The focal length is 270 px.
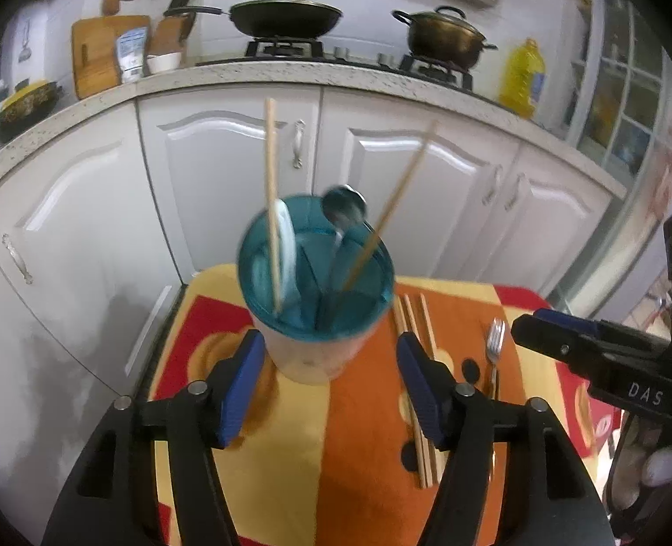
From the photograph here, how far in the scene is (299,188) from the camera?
1.954 feet

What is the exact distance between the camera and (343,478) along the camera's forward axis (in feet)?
0.633

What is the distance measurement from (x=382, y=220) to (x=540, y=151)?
0.558 metres

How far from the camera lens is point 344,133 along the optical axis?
49.8 cm

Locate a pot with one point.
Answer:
(443, 34)

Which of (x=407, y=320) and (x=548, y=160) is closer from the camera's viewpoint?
(x=407, y=320)

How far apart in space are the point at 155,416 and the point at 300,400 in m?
0.202

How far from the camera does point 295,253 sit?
24.6 centimetres

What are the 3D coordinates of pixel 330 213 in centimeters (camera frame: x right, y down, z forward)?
(-0.5, -5.2, 23.0)

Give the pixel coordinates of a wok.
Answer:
(285, 17)

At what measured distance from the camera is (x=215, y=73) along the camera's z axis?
380 millimetres

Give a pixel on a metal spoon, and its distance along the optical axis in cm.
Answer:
(345, 204), 21.8 cm

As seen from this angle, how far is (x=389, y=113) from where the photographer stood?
45.8cm

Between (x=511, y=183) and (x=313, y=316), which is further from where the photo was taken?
(x=511, y=183)

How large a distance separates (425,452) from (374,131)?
1.765 ft

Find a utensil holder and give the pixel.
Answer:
[315, 292]

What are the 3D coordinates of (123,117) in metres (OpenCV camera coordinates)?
(-0.482, -0.357, 0.390)

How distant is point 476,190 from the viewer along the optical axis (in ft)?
1.829

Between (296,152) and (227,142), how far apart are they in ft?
0.534

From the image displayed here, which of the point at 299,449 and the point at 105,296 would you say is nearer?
the point at 299,449

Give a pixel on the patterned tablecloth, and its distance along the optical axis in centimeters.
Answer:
[359,424], 23.4 centimeters

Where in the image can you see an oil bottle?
(523, 75)

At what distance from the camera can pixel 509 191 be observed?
54.3 centimetres
